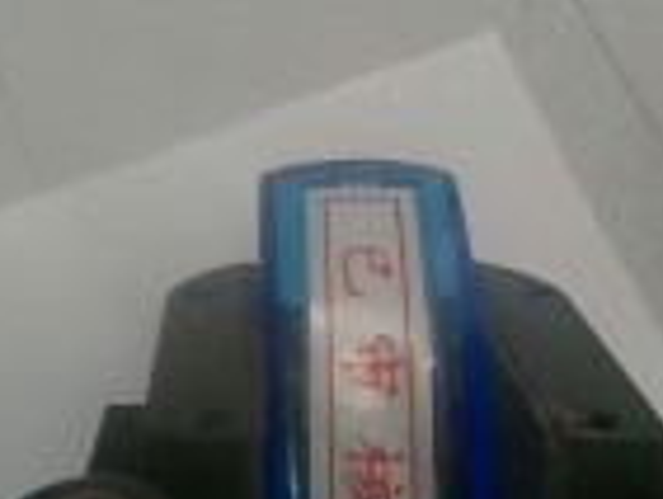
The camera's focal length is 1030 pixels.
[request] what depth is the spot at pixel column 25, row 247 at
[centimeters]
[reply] 14.6 cm, roughly.
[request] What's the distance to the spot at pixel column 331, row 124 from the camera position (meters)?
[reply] Roughly 0.158 m.
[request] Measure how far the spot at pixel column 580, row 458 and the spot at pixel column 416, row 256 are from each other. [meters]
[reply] I get 0.027 m.
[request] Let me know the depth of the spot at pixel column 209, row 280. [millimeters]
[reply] 110 mm from the camera.
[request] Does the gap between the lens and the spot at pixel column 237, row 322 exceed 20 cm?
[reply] no
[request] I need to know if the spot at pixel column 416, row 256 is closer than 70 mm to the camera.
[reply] no
